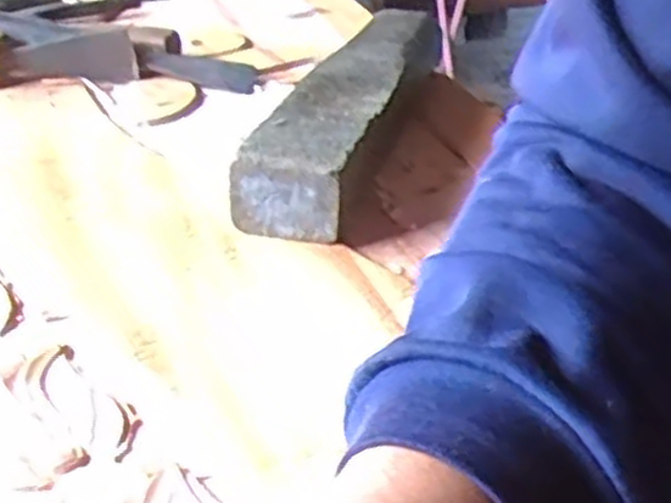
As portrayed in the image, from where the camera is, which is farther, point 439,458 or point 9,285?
point 9,285

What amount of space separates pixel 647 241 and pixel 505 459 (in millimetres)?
92

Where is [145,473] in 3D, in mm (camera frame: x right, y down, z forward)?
(-64, 74, 308)

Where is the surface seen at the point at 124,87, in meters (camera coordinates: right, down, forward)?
(-0.143, -0.112, 0.624)

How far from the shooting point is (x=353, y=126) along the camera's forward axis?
0.47 metres

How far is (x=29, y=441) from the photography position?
31.7 centimetres

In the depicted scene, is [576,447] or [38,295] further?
[38,295]

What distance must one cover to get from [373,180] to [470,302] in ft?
0.82

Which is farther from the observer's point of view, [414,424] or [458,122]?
[458,122]

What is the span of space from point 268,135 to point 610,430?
265 mm

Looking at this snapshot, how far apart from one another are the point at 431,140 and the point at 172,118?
16.4cm

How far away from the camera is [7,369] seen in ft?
1.17

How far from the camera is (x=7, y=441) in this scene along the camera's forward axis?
1.042 feet

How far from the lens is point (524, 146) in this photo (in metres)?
0.30

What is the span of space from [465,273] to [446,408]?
5.5 cm

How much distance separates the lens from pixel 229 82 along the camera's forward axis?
64.1 centimetres

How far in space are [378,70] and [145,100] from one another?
16.2 cm

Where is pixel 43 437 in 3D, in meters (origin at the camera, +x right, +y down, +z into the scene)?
(-0.102, 0.065, 0.320)

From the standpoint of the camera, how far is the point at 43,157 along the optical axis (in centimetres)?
51.6

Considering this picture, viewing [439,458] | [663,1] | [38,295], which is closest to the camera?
[439,458]

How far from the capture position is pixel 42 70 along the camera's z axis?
62.4 cm

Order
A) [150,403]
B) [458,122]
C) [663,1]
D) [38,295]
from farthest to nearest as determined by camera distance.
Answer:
[458,122], [38,295], [150,403], [663,1]

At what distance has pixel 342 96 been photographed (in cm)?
50.1
